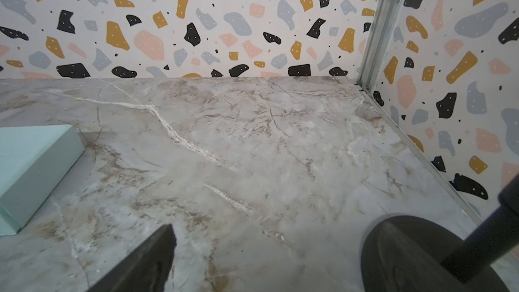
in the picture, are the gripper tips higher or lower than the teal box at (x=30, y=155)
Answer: lower
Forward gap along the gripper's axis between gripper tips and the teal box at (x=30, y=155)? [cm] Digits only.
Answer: 11.7
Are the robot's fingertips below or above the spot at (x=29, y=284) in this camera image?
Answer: above
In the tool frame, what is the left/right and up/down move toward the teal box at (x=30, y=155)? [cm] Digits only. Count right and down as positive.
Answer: (-25.3, 4.5)
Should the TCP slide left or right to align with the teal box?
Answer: left
